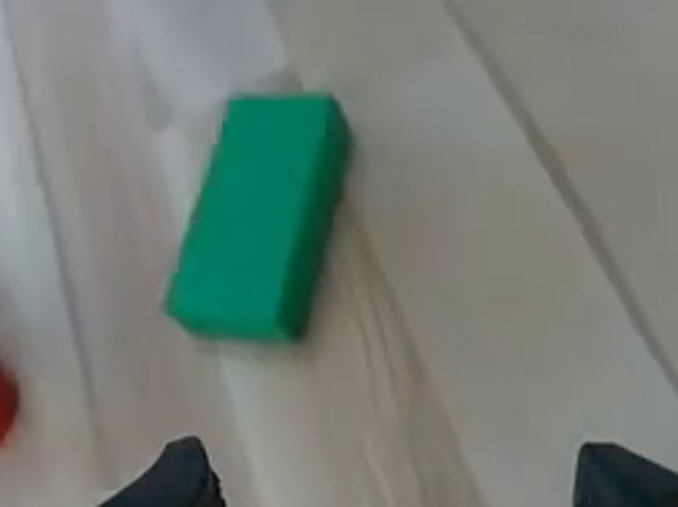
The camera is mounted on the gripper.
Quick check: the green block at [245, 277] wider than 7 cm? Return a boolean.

false

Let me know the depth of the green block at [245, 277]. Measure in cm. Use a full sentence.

The green block at [245, 277] lies at roughly 19.9 cm from the camera.

